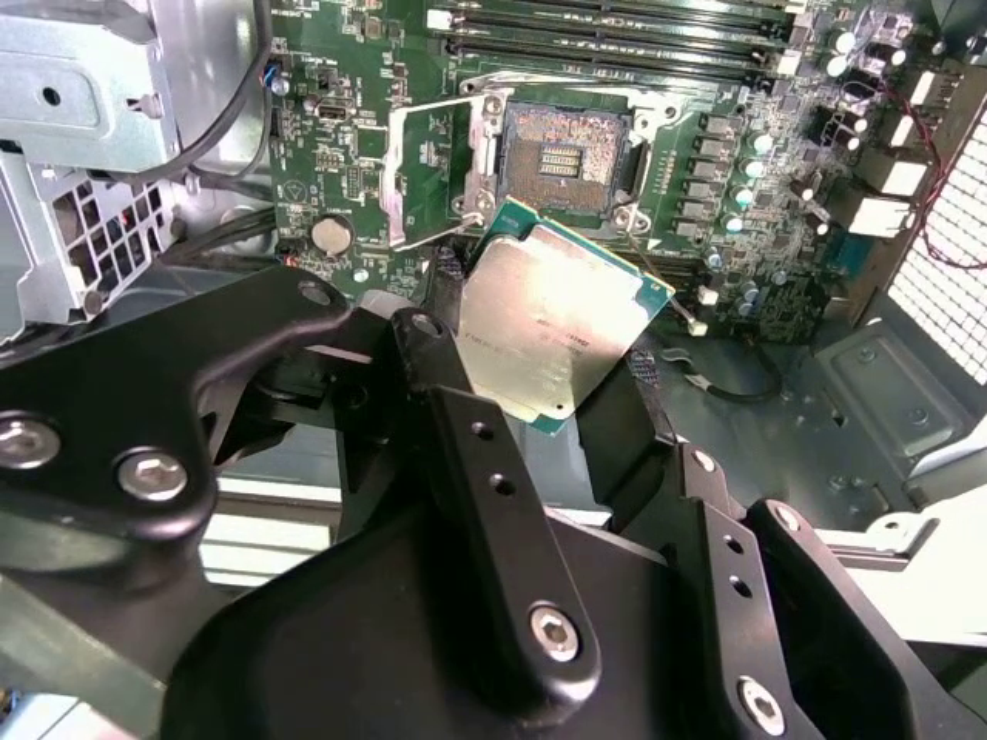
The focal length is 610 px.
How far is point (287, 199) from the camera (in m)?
0.313
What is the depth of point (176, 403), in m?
0.072
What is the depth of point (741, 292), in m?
0.334
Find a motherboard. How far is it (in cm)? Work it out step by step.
Location: (697, 134)
Edges: (273, 171), (924, 171)
Apparent span = 924 - 273 = 651 px
Real span ~ 30.4 cm
Depth = focal length * real span / apparent span = 610 * 30.4 / 651 = 28.5 cm
